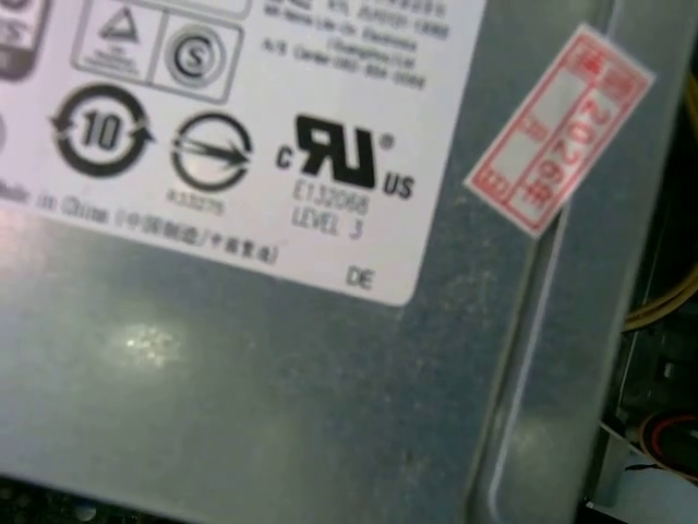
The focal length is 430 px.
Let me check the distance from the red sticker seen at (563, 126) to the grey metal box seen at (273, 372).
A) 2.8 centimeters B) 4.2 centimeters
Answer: A)
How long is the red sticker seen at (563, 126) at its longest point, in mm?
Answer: 15 millimeters.
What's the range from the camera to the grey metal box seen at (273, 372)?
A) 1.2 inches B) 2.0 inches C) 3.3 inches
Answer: A)
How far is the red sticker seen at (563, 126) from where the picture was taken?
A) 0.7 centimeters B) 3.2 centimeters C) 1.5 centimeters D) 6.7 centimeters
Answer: B)
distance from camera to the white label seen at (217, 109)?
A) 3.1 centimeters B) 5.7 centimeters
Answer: A)
